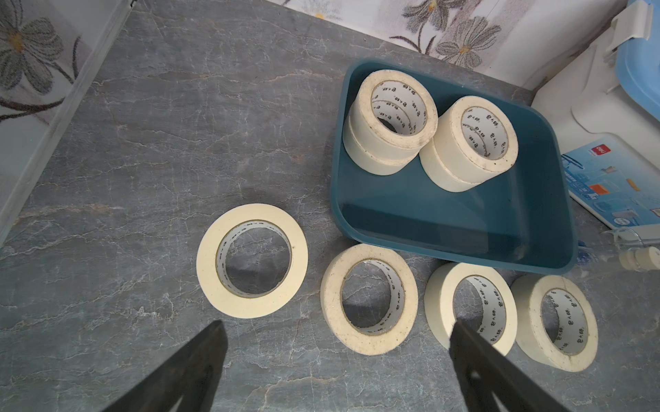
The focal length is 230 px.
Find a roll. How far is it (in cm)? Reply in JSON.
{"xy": [237, 304], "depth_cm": 23.7}
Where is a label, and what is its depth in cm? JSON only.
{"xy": [484, 133], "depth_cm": 36.2}
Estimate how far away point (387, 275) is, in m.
0.305
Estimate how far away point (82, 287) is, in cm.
24.1
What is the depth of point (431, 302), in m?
0.300
